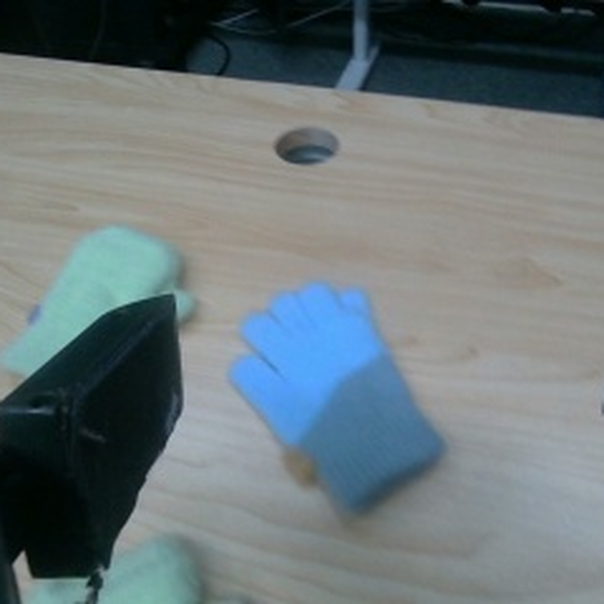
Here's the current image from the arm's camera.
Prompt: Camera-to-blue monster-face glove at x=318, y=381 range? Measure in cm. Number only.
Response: 27.7

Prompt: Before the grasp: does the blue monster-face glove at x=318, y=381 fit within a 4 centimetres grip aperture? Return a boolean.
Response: false

